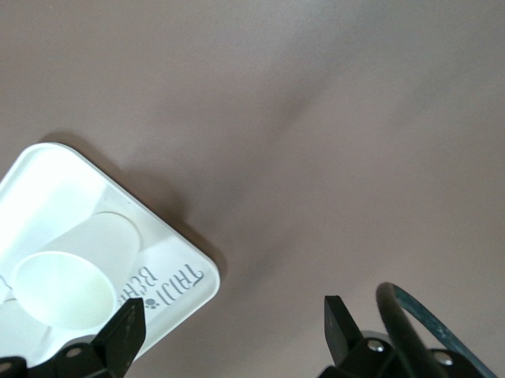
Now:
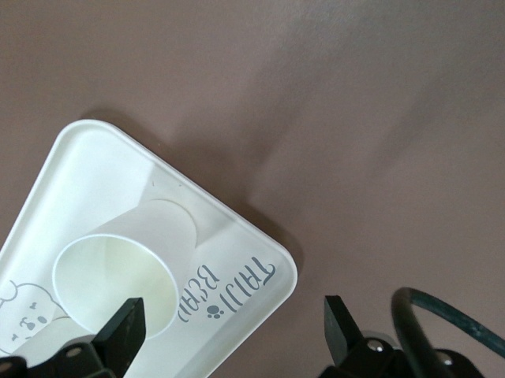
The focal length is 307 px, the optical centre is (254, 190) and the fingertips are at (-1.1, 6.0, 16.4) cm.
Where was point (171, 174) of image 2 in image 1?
[121, 193]
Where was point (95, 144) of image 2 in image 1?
[56, 163]
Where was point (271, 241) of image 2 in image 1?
[200, 254]
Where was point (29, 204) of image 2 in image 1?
out of view
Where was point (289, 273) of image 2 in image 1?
[213, 279]
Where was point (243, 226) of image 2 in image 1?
[179, 241]
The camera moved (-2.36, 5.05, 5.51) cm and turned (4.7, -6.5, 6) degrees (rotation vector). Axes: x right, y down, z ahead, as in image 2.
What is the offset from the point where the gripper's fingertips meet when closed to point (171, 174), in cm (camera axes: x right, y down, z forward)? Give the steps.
Same point in image 1: (121, 193)
Lens distortion: small
Without the rotation = (121, 193) rotated by (-4.7, 6.5, -6) degrees = (162, 229)
Shift in y = 229 − 174 = 55 px
Pixels from centre = 229 − 190 = 39 px
Depth = (focal length × move down − pixels from centre × move ahead) ÷ shift = (307 × 5.05 − 39 × 5.51) ÷ 55 = (1550.35 − 214.89) ÷ 55 = 1335.46 ÷ 55 = 24.3 cm
Right of the camera = (x − centre x) × depth ÷ focal length = (171 − 254) × 24.3 ÷ 307 = -6.6 cm
Down from the camera = (y − centre y) × depth ÷ focal length = (174 − 190) × 24.3 ÷ 307 = -1.3 cm
Offset = (right, down, depth) − fingertips = (-6.6, -1.3, 24.3) − (-1.1, 6.0, 16.4) = (-5.5, -7.3, 7.9) cm
Would closing now pinch that exact spot? no
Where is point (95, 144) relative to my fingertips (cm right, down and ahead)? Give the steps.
Same point in image 1: (56, 163)
Lens distortion: small
Without the rotation = (56, 163) rotated by (-4.7, 6.5, -6) degrees = (102, 207)
Shift in y = 207 − 144 = 63 px
Pixels from centre = 207 − 190 = 17 px
Depth = (focal length × move down − pixels from centre × move ahead) ÷ shift = (307 × 5.05 − 17 × 5.51) ÷ 63 = (1550.35 − 93.67) ÷ 63 = 1456.68 ÷ 63 = 23.1 cm
Right of the camera = (x − centre x) × depth ÷ focal length = (95 − 254) × 23.1 ÷ 307 = -12.0 cm
Down from the camera = (y − centre y) × depth ÷ focal length = (144 − 190) × 23.1 ÷ 307 = -3.5 cm
Offset = (right, down, depth) − fingertips = (-12.0, -3.5, 23.1) − (-1.1, 6.0, 16.4) = (-10.9, -9.5, 6.7) cm
Would closing now pinch that exact spot? no
